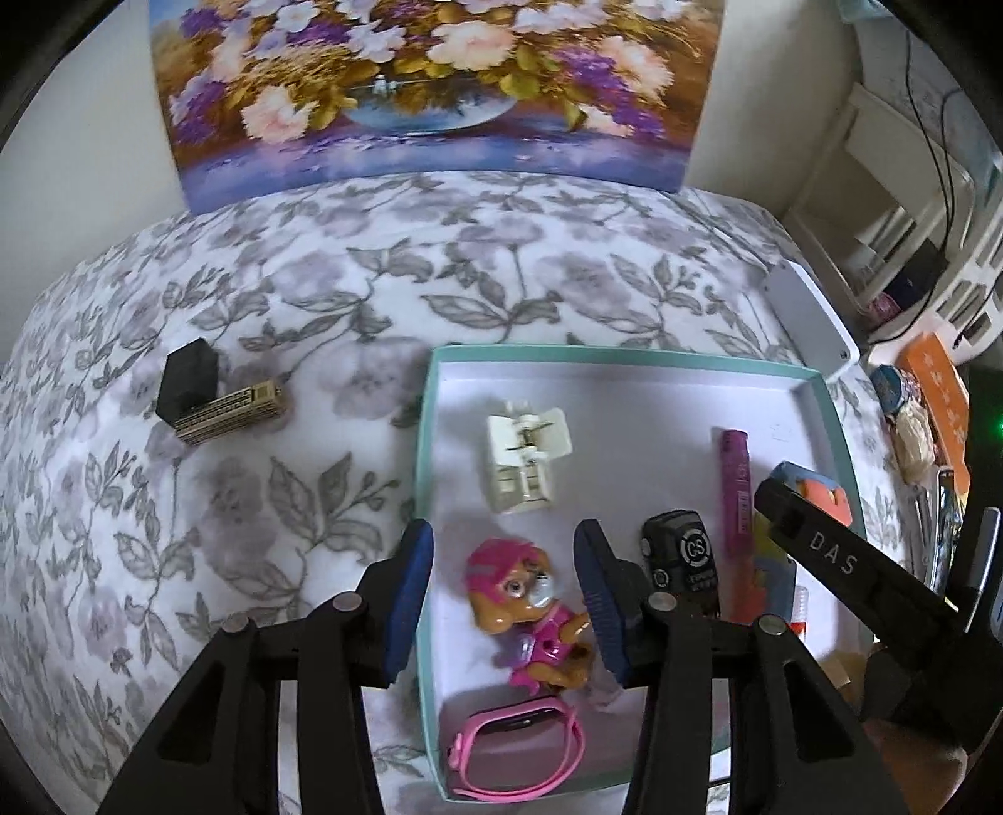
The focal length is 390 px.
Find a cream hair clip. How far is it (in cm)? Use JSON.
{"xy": [525, 462], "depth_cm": 16.0}
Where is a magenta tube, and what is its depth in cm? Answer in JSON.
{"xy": [735, 483], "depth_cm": 19.4}
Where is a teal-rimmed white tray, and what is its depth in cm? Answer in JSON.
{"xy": [433, 402], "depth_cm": 19.5}
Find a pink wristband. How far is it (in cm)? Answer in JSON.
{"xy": [518, 750], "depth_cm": 14.1}
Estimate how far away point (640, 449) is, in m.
0.21
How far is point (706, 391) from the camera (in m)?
0.23
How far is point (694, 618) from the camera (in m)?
0.07
